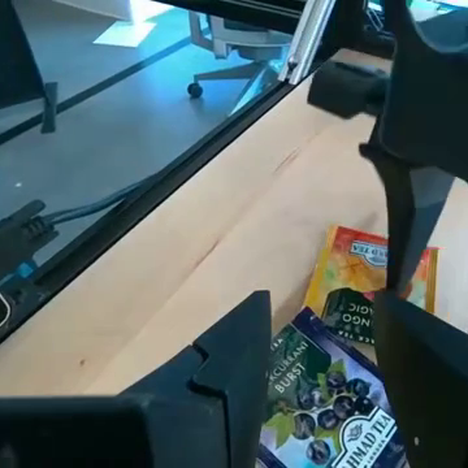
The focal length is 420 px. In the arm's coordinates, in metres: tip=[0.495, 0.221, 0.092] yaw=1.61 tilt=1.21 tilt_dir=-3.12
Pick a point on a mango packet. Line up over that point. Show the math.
Mango packet: at (371, 281)
Going straight down, the gripper lands at: (308, 445)
Offset right in the picture ≈ 0.036 m
Offset up in the picture ≈ 0.084 m
Picture right, in the arm's axes = (cos(yaw), sin(yaw)) = (cos(1.61), sin(1.61)) = (-0.039, 0.999)
Picture up, in the arm's axes = (-sin(yaw), cos(yaw)) = (-0.999, -0.039)
Move = offset right × picture right + offset up × picture up = 0.036 × (-0.039, 0.999) + 0.084 × (-0.999, -0.039) = (-0.085, 0.033) m
New position = tip + move = (0.495, 0.221) + (-0.085, 0.033) = (0.410, 0.254) m
Length of the move = √((-0.085)² + 0.033²) = 0.091 m
Lined up already (within 0.02 m)? 0.091 ≥ 0.02, so no
